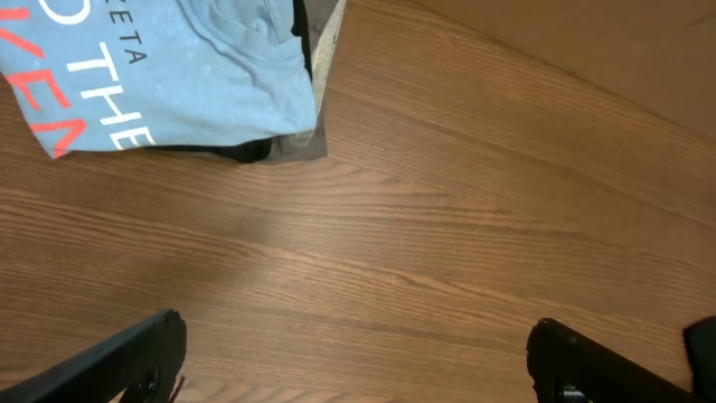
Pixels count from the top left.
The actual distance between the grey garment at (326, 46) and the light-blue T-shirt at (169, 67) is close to 183 mm.
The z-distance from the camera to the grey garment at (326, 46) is 423 mm.
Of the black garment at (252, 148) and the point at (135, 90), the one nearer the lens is the point at (135, 90).
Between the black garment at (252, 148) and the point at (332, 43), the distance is 162 mm.
